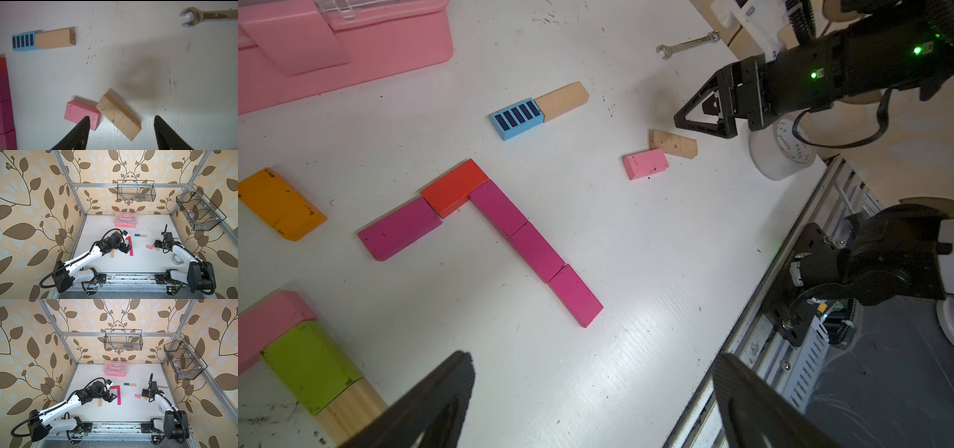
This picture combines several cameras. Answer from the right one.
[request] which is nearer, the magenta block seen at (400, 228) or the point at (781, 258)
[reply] magenta block seen at (400, 228)
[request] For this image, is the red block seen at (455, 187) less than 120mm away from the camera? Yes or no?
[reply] No
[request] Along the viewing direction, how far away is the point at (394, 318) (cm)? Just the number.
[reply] 22.2
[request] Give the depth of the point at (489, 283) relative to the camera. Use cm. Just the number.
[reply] 25.2
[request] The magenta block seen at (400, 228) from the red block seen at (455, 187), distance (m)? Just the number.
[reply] 0.058
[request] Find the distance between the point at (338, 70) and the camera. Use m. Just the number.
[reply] 0.241
